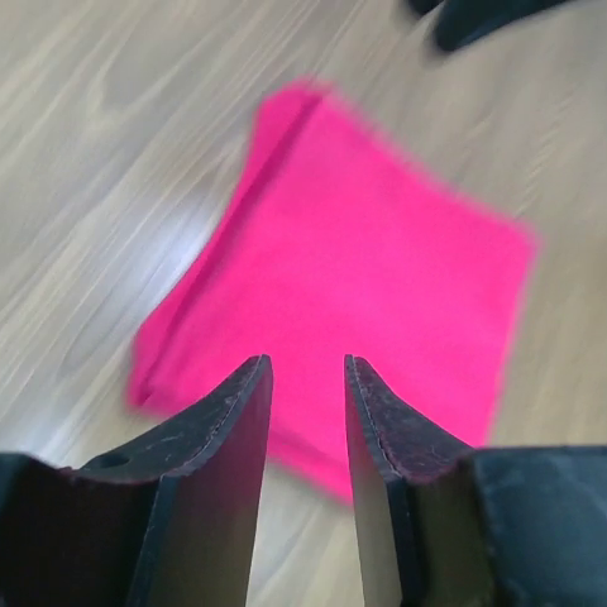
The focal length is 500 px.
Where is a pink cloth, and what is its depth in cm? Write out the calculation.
Location: (340, 253)
Edges: (213, 237), (497, 392)
Span in the image = sqrt((497 - 213)^2 + (392 - 237)^2) = 324 px
Real span: about 22.7 cm
Depth = focal length * real span / span in the image = 500 * 22.7 / 324 = 35.0 cm
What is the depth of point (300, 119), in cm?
34.3
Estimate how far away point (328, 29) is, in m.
0.370
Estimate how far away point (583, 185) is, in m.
0.454
